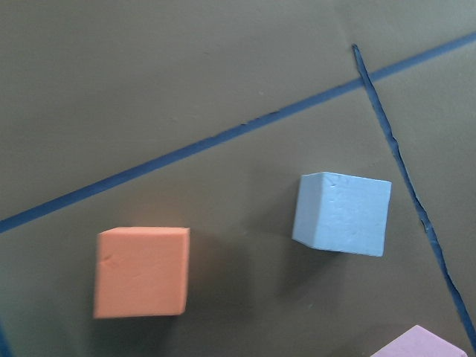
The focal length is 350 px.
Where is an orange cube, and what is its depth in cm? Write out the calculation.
Position in the image: (143, 260)
Opposite edges: (97, 271), (188, 274)
Apparent span = √((188 − 97)² + (274 − 271)²) = 91 px
Real span ≈ 6.6 cm
Depth = focal length × real span / apparent span = 350 × 6.6 / 91 = 25.4 cm
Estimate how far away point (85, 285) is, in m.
0.307
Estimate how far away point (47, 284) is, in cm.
30.3
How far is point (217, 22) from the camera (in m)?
0.337
